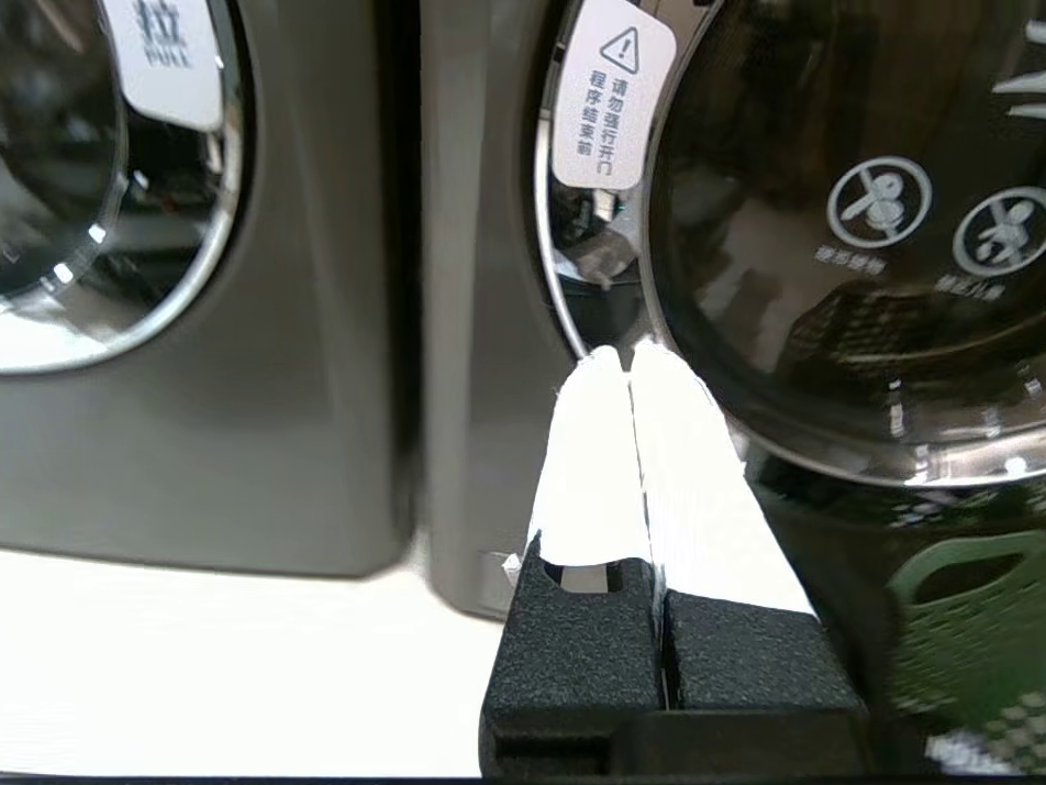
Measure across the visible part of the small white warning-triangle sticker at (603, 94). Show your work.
True size: about 5.1 cm
Opposite edges: (559, 82), (654, 109)
Size in pixels = sqrt((654 - 559)^2 + (109 - 82)^2) = 99 px
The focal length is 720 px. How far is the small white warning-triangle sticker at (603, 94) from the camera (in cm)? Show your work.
Distance from the camera = focal length * true size / size in pixels = 720 * 5.1 / 99 = 37.1 cm
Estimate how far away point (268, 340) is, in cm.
53.9
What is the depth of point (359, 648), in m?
0.743
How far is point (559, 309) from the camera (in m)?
0.462
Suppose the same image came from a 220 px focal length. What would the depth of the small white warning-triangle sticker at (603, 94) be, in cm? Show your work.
Distance from the camera = focal length * true size / size in pixels = 220 * 5.1 / 99 = 11.3 cm
